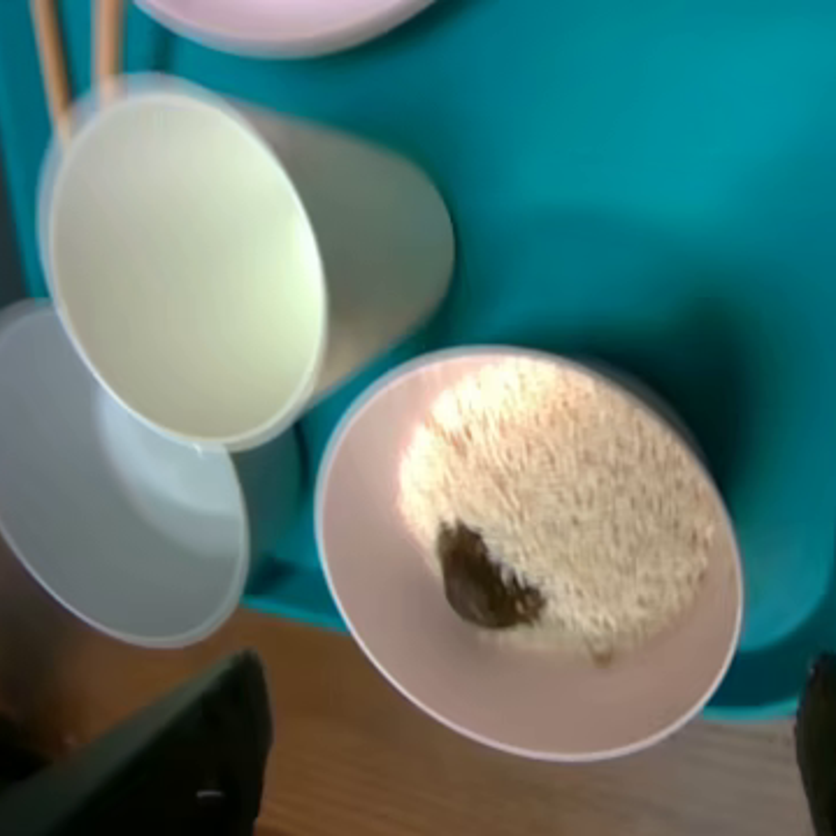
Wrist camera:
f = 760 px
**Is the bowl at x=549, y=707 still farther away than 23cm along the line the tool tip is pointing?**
No

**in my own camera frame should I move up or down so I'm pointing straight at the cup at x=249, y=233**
Up

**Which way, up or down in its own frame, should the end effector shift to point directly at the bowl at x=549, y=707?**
Down

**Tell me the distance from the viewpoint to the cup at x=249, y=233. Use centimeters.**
~16.0cm

